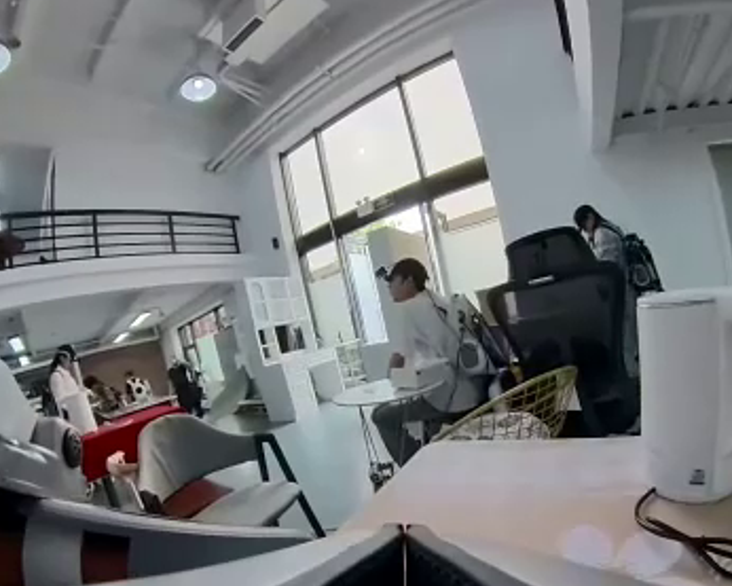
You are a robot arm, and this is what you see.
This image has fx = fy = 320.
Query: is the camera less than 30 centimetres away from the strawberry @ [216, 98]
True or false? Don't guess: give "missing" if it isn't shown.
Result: missing
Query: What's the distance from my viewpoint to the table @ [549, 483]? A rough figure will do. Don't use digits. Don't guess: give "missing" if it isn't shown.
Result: thirty-seven centimetres
